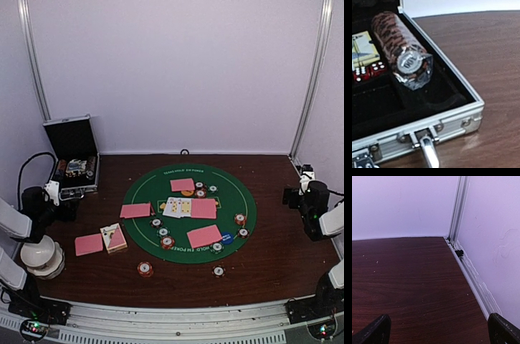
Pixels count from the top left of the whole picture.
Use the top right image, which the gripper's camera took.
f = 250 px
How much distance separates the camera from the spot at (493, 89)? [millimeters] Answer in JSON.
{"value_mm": 258}
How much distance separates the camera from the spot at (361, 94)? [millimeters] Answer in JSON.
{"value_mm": 245}
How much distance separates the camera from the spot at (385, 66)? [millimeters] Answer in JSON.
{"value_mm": 257}
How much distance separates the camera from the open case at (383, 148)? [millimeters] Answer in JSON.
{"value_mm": 175}
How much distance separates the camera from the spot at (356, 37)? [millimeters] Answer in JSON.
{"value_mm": 298}
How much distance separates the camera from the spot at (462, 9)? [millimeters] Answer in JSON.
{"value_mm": 451}
